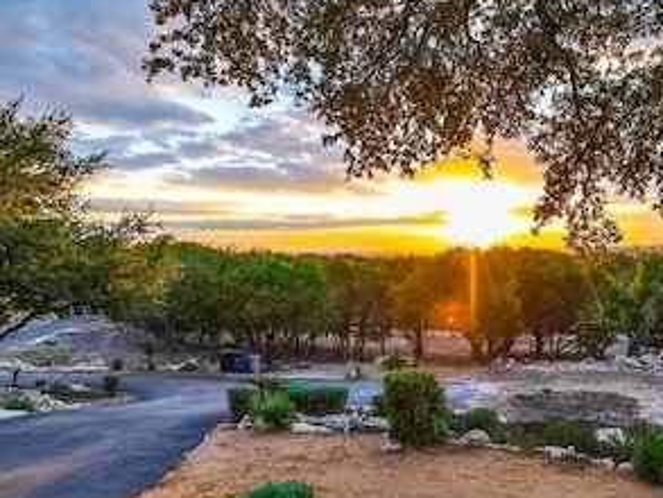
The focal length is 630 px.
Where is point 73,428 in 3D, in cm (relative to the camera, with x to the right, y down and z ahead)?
(-402, 296, 1140)

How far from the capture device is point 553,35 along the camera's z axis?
5.58m

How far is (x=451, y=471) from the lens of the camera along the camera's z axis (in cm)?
813

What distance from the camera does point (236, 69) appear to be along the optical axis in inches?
242

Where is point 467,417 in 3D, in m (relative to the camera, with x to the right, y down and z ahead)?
(2.47, 3.03, 11.01)

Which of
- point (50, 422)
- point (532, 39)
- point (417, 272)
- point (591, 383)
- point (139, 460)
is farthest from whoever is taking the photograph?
point (417, 272)

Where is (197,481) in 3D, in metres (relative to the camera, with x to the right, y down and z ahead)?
(-1.52, 2.83, 8.13)

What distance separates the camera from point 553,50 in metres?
5.44

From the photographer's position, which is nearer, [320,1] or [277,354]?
[320,1]

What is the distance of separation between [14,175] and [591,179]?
13.9m

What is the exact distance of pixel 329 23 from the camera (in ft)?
20.0

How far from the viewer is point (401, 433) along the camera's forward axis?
967 centimetres

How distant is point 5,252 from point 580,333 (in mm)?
26687

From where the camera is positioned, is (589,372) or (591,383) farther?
(589,372)

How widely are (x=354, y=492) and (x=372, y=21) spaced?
202 inches

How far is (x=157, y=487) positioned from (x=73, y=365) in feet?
93.6

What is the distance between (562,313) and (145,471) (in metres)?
27.0

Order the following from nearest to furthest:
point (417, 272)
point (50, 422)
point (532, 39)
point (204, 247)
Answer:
point (532, 39) → point (50, 422) → point (417, 272) → point (204, 247)

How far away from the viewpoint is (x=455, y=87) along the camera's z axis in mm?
6339

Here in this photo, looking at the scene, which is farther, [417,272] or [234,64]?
[417,272]

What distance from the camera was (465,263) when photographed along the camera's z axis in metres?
30.1

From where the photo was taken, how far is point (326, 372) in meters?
28.9

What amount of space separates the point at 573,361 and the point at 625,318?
14.1 ft
